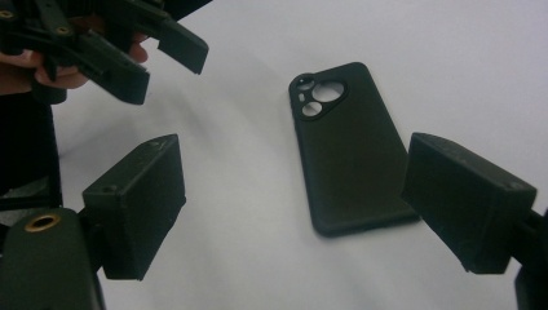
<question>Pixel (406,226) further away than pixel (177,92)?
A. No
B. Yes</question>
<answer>A</answer>
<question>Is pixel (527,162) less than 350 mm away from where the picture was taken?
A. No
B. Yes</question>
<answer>B</answer>
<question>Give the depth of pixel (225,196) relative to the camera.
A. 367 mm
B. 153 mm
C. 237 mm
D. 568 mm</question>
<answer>C</answer>
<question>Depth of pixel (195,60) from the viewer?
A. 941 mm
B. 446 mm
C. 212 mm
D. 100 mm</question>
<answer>C</answer>
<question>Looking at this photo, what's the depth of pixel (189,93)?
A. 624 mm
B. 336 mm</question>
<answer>B</answer>
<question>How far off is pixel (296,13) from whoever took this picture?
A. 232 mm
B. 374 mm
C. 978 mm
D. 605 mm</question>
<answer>B</answer>
